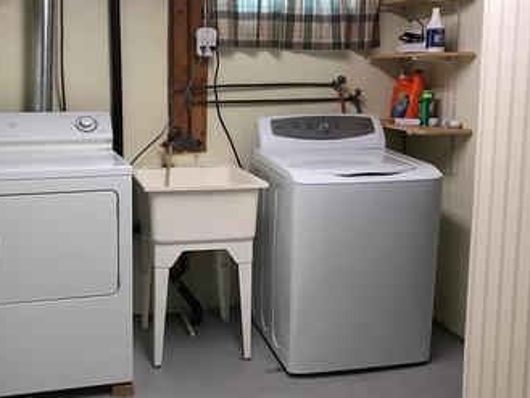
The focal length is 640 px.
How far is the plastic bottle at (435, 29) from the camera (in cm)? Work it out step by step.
Edges: (434, 6), (434, 51)
Actual size ≈ 21.3 cm
Size in pixels = 51 - 6 = 45 px
Depth = focal length * actual size / size in pixels = 640 * 21.3 / 45 = 302.9 cm
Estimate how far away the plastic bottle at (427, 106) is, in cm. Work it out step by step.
Edges: (428, 90), (423, 126)
Actual size ≈ 18.6 cm
Size in pixels = sqrt((428 - 423)^2 + (126 - 90)^2) = 36 px
Depth = focal length * actual size / size in pixels = 640 * 18.6 / 36 = 330.7 cm
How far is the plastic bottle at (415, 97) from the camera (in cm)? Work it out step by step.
Edges: (419, 70), (413, 118)
Actual size ≈ 24.8 cm
Size in pixels = sqrt((419 - 413)^2 + (118 - 70)^2) = 48 px
Depth = focal length * actual size / size in pixels = 640 * 24.8 / 48 = 330.7 cm
